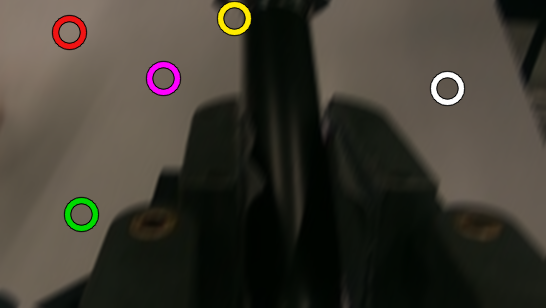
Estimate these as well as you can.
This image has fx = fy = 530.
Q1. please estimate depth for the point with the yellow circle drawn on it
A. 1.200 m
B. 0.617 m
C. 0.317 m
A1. C

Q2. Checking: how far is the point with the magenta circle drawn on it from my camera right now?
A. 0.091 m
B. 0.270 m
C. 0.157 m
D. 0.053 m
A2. B

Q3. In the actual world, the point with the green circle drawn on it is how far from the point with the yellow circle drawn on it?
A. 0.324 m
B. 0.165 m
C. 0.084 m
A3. B

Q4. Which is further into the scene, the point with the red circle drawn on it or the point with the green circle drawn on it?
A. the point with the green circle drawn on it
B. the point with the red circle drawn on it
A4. B

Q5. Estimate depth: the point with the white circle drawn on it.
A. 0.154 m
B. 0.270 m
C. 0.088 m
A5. B

